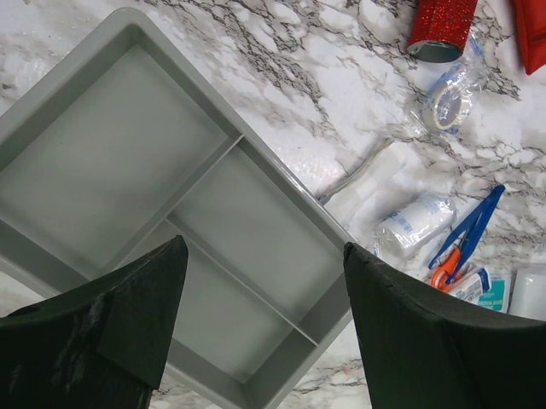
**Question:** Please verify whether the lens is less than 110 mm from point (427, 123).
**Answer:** no

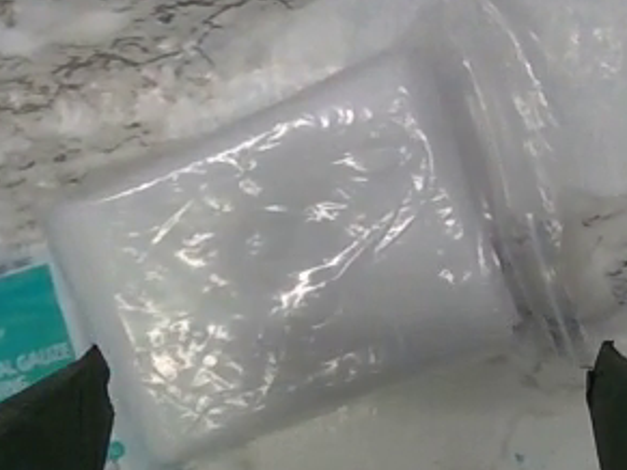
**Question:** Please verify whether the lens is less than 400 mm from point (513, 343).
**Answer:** yes

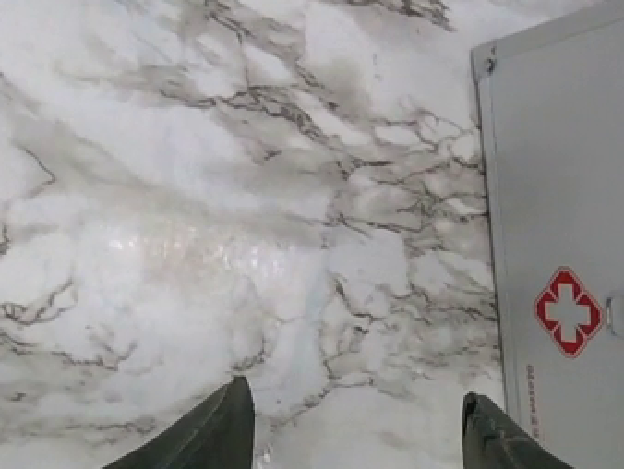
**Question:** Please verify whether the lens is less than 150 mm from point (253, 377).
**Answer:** no

